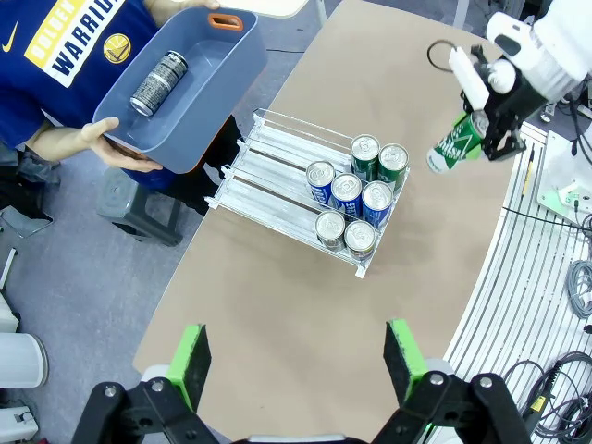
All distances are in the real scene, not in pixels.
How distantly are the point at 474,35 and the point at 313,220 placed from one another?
70.7 centimetres

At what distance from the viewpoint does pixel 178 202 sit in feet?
5.788

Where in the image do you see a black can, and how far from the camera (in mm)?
[158, 83], 535 mm

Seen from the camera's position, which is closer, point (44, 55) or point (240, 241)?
point (44, 55)

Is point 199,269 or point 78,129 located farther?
point 199,269

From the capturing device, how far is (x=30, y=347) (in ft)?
5.150

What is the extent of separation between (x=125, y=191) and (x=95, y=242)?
2.287 ft

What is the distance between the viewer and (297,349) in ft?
2.086

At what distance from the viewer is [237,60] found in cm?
51.2

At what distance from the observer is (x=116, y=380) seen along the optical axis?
157.0 cm

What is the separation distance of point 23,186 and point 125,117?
2.008m

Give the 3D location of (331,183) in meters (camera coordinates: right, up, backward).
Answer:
(0.060, 0.071, -0.566)

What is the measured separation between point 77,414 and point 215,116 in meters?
2.130

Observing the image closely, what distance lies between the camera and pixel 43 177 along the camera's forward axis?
6.081ft

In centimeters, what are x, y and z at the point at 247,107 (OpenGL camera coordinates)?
(-29.6, 70.7, -191.4)

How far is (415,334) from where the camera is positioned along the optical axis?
1.966 feet

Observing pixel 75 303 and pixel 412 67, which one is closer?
pixel 412 67

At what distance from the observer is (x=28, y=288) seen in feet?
6.099
